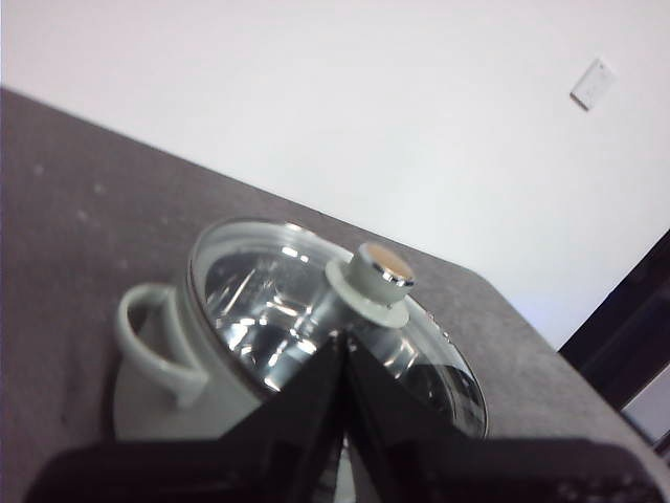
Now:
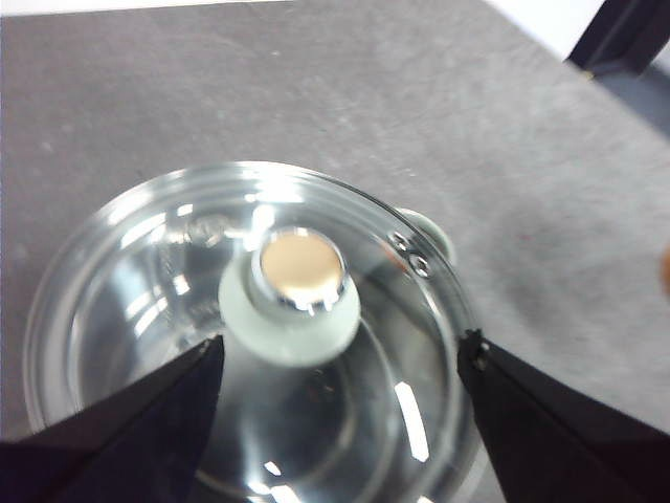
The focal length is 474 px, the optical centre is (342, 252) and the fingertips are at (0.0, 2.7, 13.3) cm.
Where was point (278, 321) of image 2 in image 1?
[363, 292]
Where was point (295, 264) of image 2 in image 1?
[386, 258]
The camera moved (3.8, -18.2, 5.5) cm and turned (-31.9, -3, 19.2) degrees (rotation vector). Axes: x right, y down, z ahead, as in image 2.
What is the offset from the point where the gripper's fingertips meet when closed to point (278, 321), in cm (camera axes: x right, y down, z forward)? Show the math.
In image 1: (363, 292)
Lens distortion: small
Corrected for the turn = (363, 292) rotated by (31.9, 3, -19.2) degrees = (357, -1)
Shift in y = -1 - 321 = -322 px
Pixels from centre = -1 - 252 = -253 px
Depth = (focal length * move down - pixels from centre * move ahead) / shift = (474 * (-18.2) - (-253) * 5.5) / (-322) = (-8626.8 - (-1391.5)) / (-322) = -7235.3 / (-322) = 22.5 cm
Right of the camera = (x - centre x) * depth / focal length = (278 - 342) * 22.5 / 474 = -3.0 cm
Down from the camera = (y - centre y) * depth / focal length = (321 - 252) * 22.5 / 474 = 3.3 cm
Offset = (right, down, depth) - fingertips = (-3.0, 3.3, 22.5) - (0.0, 2.7, 13.3) = (-3.0, 0.6, 9.2) cm
Between the fingers? no
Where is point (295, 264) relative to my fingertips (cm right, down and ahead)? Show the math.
In image 1: (386, 258)
Lens distortion: small
Corrected for the turn = (386, 258) rotated by (31.9, 3, -19.2) degrees = (370, -54)
Shift in y = -54 - 264 = -318 px
Pixels from centre = -54 - 252 = -306 px
Depth = (focal length * move down - pixels from centre * move ahead) / shift = (474 * (-18.2) - (-306) * 5.5) / (-318) = (-8626.8 - (-1683)) / (-318) = -6943.8 / (-318) = 21.8 cm
Right of the camera = (x - centre x) * depth / focal length = (295 - 342) * 21.8 / 474 = -2.2 cm
Down from the camera = (y - centre y) * depth / focal length = (264 - 252) * 21.8 / 474 = 0.6 cm
Offset = (right, down, depth) - fingertips = (-2.2, 0.6, 21.8) - (0.0, 2.7, 13.3) = (-2.2, -2.1, 8.5) cm
Between the fingers? no
